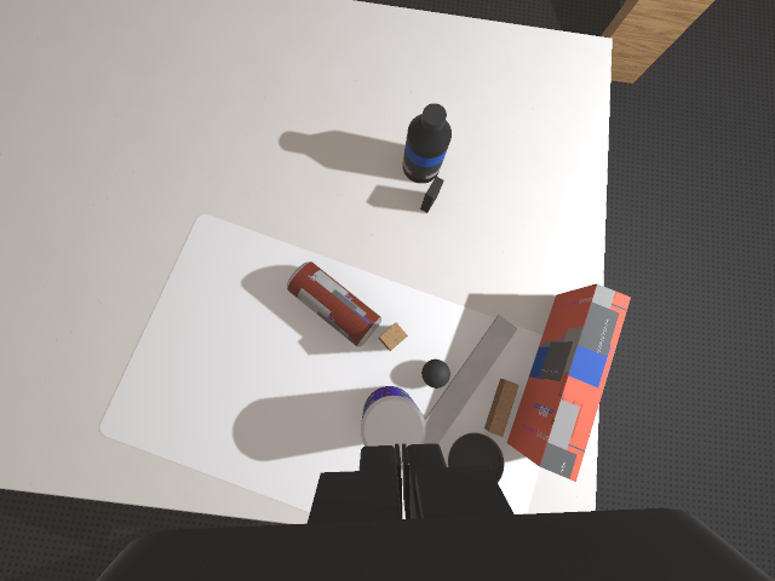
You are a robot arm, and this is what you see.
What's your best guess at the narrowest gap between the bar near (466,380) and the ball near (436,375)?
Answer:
1.2 centimetres.
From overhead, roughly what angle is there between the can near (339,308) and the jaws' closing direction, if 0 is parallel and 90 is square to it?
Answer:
40 degrees.
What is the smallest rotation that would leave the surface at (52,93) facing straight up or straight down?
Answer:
0 degrees.
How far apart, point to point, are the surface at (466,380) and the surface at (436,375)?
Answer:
6.1 centimetres.
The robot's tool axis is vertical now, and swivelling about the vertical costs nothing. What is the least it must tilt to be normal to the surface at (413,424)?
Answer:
0 degrees.
